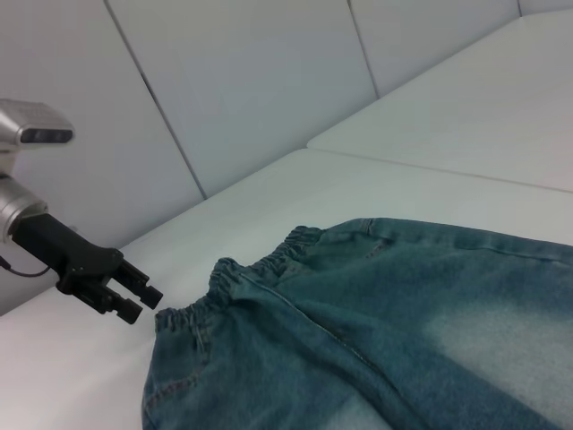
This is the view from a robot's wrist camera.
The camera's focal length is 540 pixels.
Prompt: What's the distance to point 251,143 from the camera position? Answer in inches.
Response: about 37.7 in

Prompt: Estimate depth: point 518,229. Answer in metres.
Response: about 0.503 m

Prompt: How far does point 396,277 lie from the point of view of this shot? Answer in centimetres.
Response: about 50.1 cm

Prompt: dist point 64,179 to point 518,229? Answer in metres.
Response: about 0.638 m

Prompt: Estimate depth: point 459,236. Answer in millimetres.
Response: about 514 mm

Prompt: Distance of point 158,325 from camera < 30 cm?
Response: no

